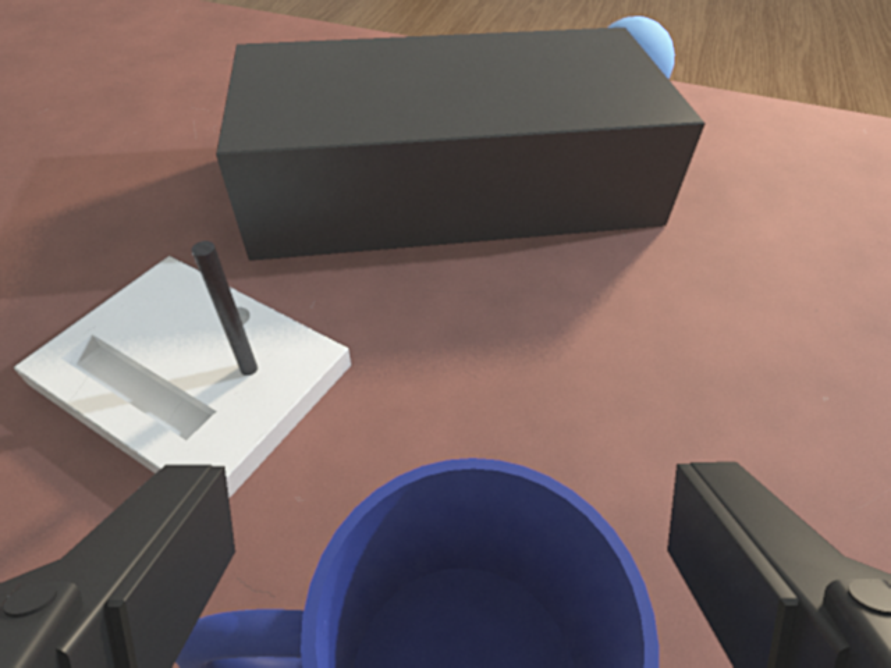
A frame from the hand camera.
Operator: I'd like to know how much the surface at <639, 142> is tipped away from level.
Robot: 90°.
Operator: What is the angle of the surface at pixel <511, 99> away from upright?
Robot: 90°.
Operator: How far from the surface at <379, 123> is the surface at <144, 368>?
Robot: 6.0 inches.
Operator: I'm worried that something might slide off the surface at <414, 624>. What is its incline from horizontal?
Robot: 0°.
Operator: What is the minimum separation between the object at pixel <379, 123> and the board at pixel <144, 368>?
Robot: 1.0 inches.
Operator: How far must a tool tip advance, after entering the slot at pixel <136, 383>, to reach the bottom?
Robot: 0.3 inches.
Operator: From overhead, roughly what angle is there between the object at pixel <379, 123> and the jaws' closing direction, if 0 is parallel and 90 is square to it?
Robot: 9°.
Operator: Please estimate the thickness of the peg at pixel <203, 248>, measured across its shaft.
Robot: 0.3 inches.
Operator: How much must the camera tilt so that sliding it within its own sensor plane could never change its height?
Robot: 41°.
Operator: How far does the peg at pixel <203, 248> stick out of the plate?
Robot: 2.6 inches.
